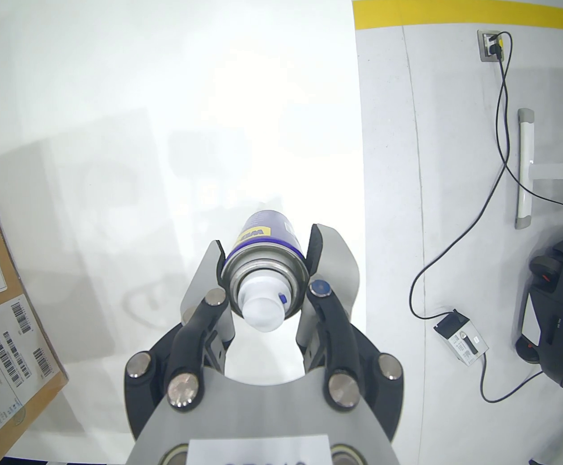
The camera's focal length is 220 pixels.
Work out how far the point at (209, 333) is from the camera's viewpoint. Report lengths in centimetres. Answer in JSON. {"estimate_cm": 7.4}
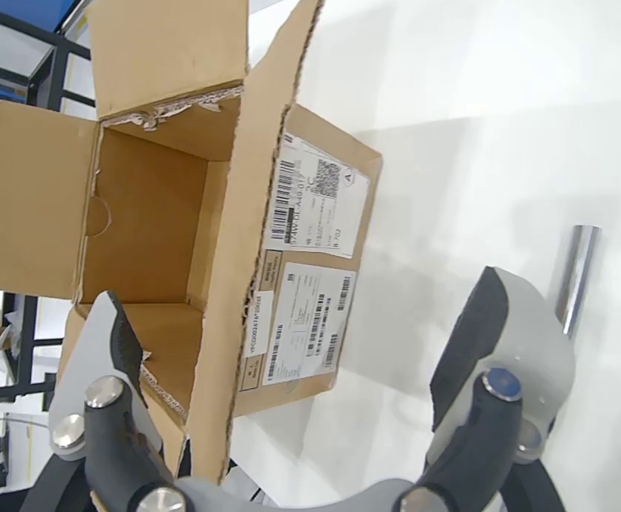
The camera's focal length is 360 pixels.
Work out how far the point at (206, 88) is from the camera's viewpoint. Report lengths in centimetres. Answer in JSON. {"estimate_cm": 25.8}
